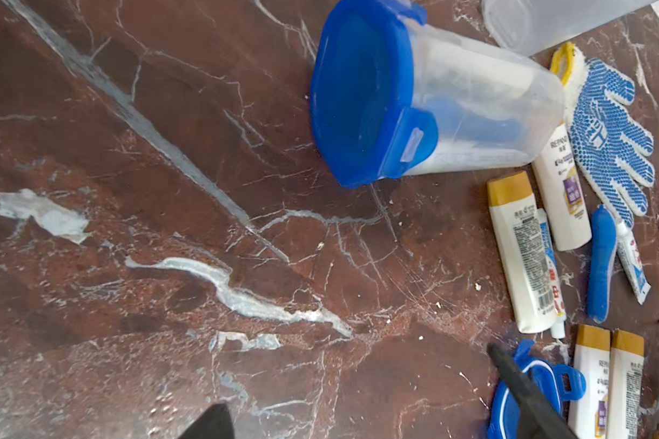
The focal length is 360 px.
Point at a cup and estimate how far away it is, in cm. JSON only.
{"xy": [417, 102], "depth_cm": 15.9}
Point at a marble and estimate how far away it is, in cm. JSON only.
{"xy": [139, 173], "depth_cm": 17.3}
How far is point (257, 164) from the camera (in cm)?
20.2
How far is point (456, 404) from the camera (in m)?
0.270
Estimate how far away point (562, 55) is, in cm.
34.7
